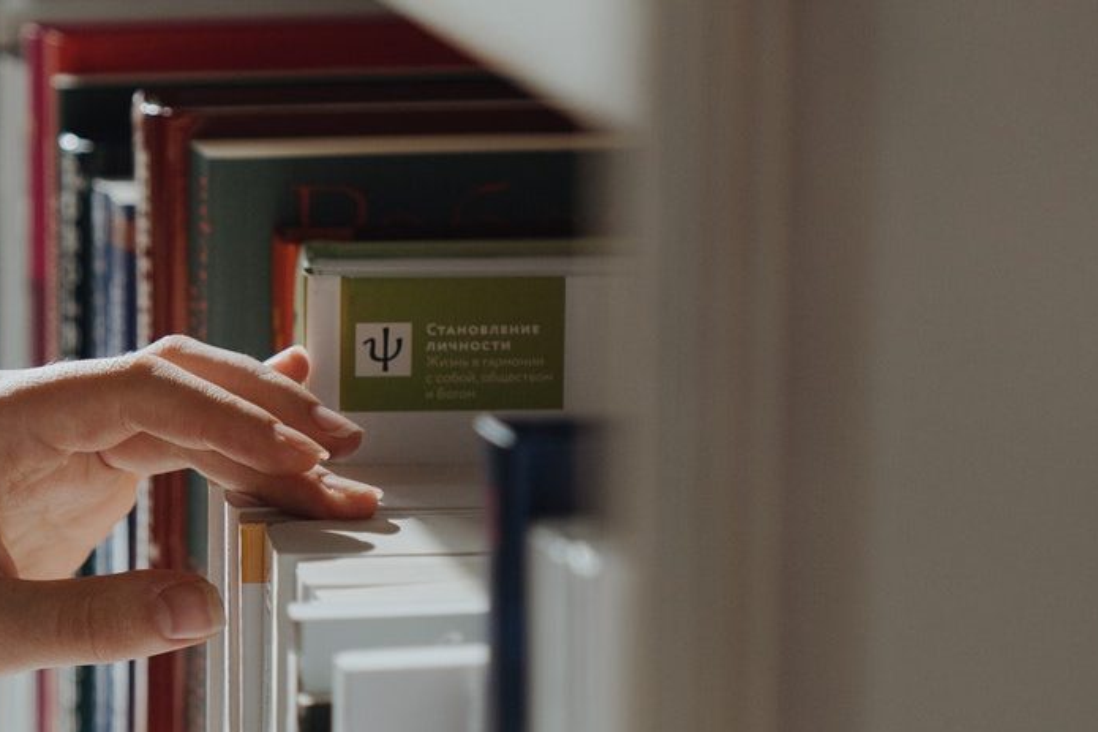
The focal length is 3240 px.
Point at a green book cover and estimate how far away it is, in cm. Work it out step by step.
Position in the image: (367, 204)
Opposite edges: (193, 241), (605, 152)
Span in the image = √((605 − 193)² + (241 − 152)²) = 422 px
Actual span ≈ 13.7 cm
Distance from the camera = focal length × actual span / span in the image = 3240 × 13.7 / 422 = 105.2 cm
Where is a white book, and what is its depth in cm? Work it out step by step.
Position in the image: (451, 339)
Opposite edges: (310, 350), (601, 321)
Span in the image = √((601 − 310)² + (350 − 321)²) = 292 px
Actual span ≈ 9.0 cm
Distance from the camera = focal length × actual span / span in the image = 3240 × 9.0 / 292 = 99.9 cm
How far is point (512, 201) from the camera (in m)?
1.057
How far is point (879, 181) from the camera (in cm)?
62.3
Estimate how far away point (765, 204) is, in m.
0.632
